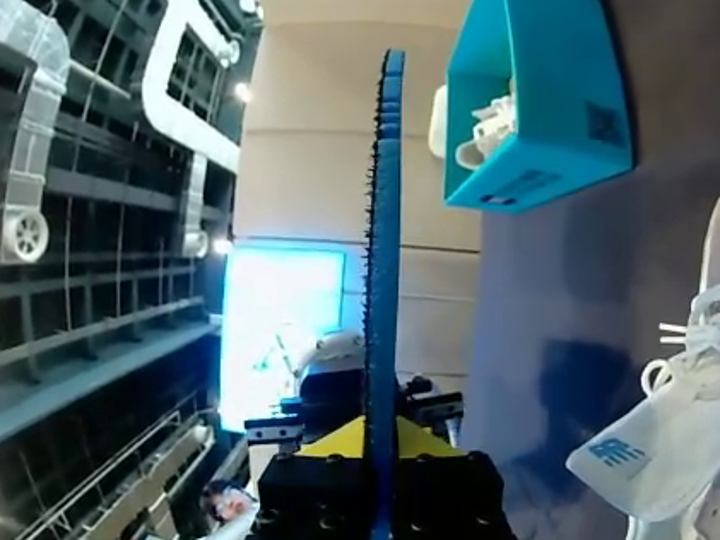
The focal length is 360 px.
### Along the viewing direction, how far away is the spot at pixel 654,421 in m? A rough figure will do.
0.1 m

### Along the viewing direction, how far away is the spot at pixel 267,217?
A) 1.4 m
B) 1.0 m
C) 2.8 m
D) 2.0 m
D) 2.0 m

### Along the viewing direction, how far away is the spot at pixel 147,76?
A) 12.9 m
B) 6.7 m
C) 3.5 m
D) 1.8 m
C) 3.5 m

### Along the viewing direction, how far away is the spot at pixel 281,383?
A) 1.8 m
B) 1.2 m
A) 1.8 m

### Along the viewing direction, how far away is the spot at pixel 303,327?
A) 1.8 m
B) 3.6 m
A) 1.8 m

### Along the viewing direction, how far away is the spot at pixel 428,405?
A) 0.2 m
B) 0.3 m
A) 0.2 m

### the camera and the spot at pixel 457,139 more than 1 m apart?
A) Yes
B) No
B) No

